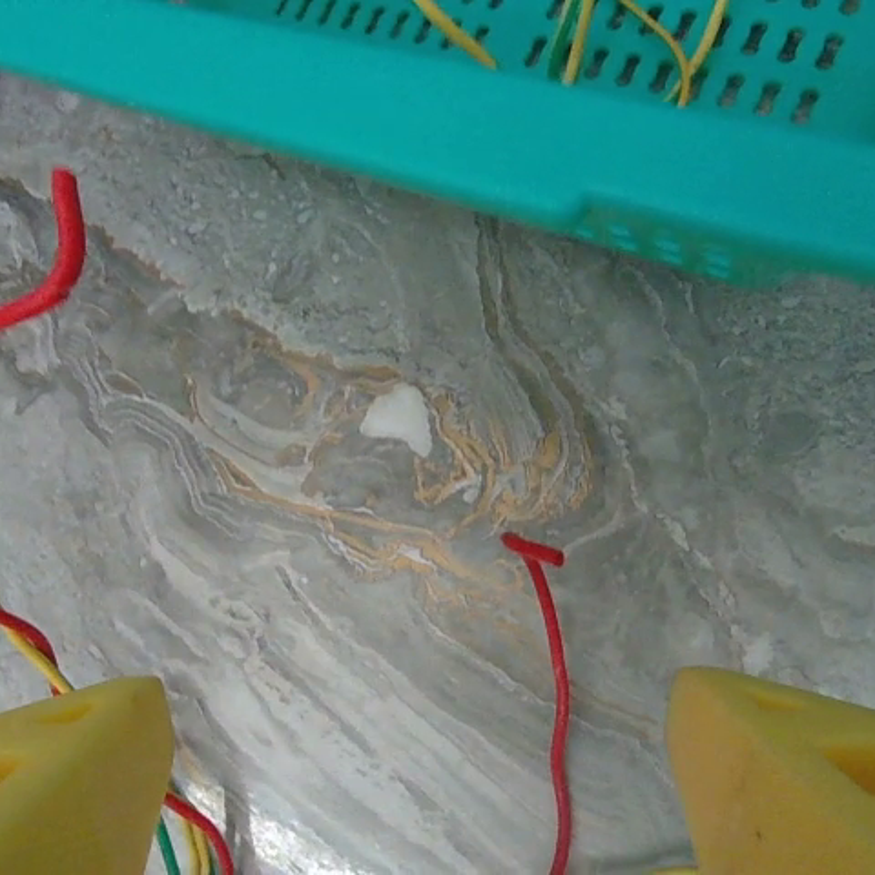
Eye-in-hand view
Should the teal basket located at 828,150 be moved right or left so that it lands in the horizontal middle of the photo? left
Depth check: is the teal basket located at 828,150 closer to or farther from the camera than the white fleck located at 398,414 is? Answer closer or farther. closer
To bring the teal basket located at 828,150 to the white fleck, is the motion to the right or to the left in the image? left
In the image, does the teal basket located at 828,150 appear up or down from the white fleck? up
